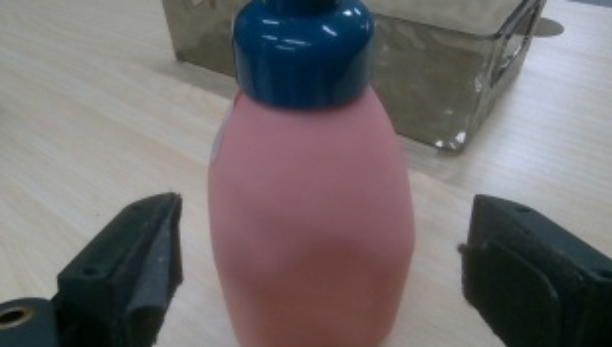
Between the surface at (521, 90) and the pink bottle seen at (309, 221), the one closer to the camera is the pink bottle seen at (309, 221).
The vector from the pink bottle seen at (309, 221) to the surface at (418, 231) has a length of 0.125 m.
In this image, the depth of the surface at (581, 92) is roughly 0.334 m.
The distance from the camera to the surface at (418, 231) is 0.231 m.
